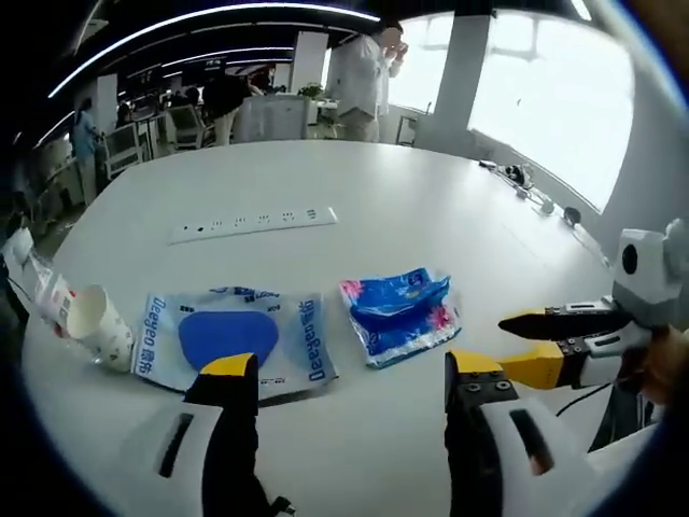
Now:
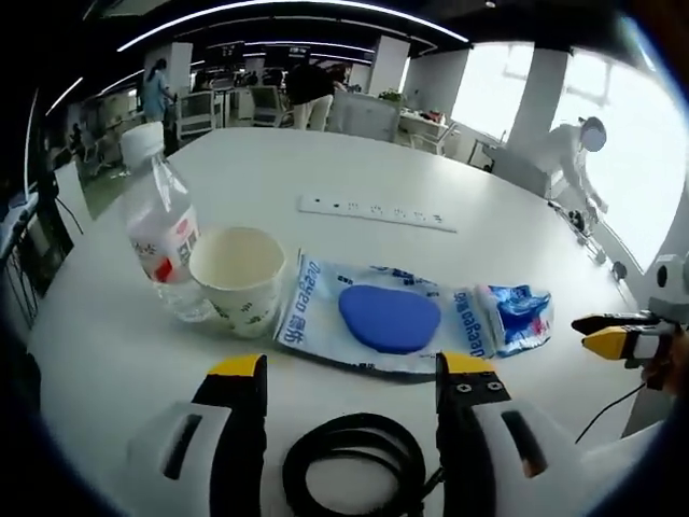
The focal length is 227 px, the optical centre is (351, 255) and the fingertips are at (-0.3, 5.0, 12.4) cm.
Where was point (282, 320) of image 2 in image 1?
[135, 355]
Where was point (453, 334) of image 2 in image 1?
[292, 353]
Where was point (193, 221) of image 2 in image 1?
[63, 289]
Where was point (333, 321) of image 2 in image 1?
[174, 351]
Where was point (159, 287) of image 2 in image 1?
[65, 341]
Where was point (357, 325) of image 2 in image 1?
[191, 354]
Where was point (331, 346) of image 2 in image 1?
[172, 374]
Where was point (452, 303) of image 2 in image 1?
[296, 315]
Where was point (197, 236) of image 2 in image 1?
[70, 299]
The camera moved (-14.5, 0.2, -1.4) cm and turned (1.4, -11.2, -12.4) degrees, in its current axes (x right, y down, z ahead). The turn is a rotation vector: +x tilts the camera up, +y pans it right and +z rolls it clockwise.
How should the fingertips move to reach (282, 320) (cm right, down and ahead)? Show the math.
Same point in image 1: (135, 355)
Lens distortion: too large to triangulate
Depth ≈ 18.4 cm
Right of the camera ≈ -6.0 cm
Down from the camera ≈ 5.5 cm
Offset = (right, down, depth) - fingertips = (-6.0, 5.5, 18.4) - (-0.3, 5.0, 12.4) = (-5.7, 0.5, 6.0) cm
Would the fingertips close on that exact spot? no
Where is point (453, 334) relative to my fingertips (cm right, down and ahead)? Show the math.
Same point in image 1: (292, 353)
Lens distortion: too large to triangulate
Depth ≈ 21.8 cm
Right of the camera ≈ 11.1 cm
Down from the camera ≈ 8.5 cm
Offset = (right, down, depth) - fingertips = (11.1, 8.5, 21.8) - (-0.3, 5.0, 12.4) = (11.4, 3.5, 9.4) cm
Would the fingertips close on that exact spot? no
